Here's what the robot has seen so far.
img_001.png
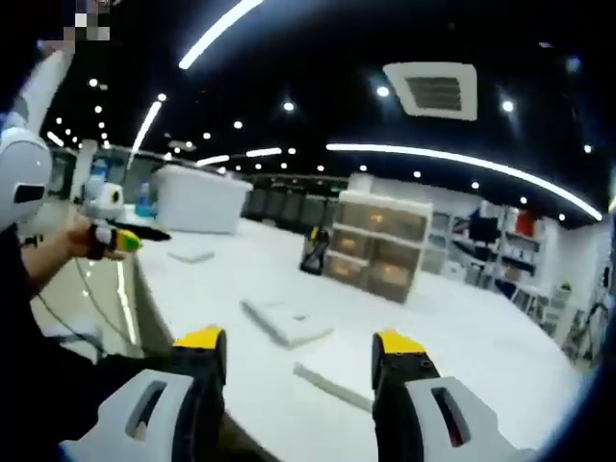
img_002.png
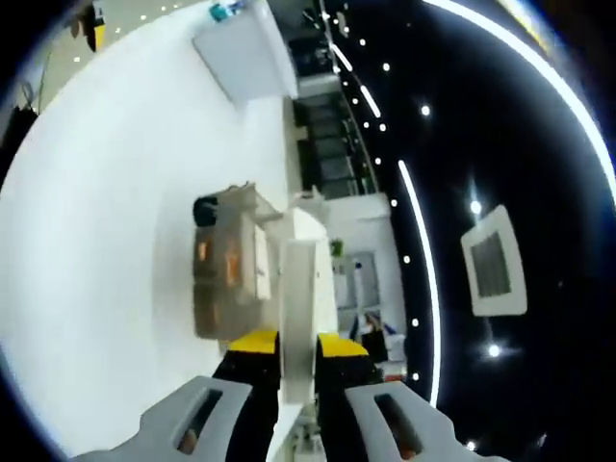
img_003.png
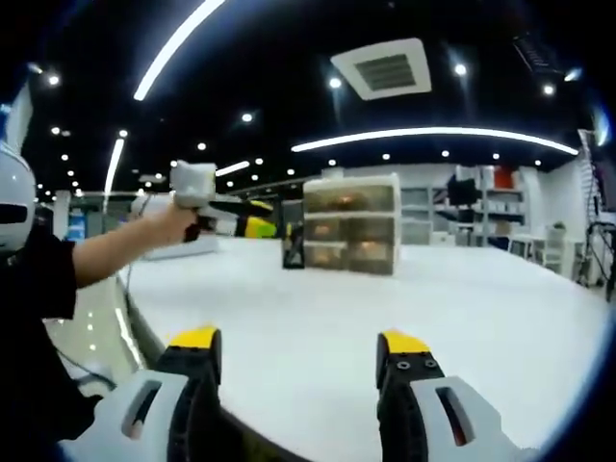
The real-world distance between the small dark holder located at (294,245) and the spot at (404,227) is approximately 178 cm.
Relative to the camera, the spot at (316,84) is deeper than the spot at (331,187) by 180 cm.
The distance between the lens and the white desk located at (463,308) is 22 cm.
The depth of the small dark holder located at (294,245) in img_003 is 56 cm.
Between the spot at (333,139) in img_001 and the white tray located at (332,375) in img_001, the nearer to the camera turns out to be the white tray located at (332,375) in img_001.
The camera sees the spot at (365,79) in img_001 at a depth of 197 cm.
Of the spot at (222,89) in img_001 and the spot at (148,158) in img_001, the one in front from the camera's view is the spot at (222,89) in img_001.
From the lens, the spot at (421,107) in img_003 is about 240 cm away.
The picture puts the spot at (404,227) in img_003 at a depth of 196 cm.
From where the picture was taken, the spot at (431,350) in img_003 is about 15 cm away.
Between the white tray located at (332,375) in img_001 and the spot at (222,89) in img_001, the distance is 398 cm.
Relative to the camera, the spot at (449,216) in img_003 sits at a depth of 397 cm.
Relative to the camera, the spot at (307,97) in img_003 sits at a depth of 262 cm.
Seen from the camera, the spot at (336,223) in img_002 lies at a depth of 551 cm.
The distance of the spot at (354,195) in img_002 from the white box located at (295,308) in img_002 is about 551 cm.
